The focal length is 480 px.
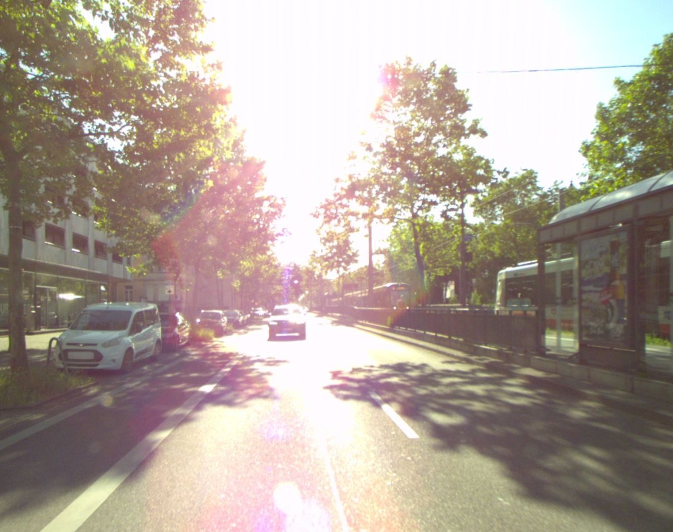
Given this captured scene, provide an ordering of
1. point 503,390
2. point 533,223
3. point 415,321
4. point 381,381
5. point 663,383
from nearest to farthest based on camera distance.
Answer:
point 663,383
point 503,390
point 381,381
point 415,321
point 533,223

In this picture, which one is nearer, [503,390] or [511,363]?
[503,390]

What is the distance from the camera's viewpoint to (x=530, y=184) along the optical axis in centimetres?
5672

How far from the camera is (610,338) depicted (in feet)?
25.8

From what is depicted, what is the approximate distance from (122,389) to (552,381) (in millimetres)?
8721

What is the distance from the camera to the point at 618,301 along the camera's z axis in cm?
777

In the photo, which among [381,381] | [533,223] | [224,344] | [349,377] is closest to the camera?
[381,381]

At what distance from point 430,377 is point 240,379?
4334 mm

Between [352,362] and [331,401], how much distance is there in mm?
5510

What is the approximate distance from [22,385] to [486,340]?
1053 cm

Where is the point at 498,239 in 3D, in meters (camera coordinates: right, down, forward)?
(18.34, -2.78, 58.65)

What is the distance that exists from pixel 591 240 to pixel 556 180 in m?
52.7

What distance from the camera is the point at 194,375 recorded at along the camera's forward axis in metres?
12.0

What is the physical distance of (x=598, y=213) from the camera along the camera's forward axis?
8.87 m

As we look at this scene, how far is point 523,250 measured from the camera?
59.7 m

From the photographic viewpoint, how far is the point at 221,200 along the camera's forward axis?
22.6m

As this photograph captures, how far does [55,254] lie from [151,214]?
1499 cm

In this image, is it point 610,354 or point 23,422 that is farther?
point 610,354

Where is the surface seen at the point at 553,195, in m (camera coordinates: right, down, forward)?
(23.35, -7.48, 56.71)

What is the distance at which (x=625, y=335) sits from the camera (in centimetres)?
759

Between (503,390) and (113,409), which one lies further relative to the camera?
(503,390)

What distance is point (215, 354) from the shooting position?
16.9 m

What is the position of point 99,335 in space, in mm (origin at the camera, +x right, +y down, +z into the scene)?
(-5978, 1724, 11406)
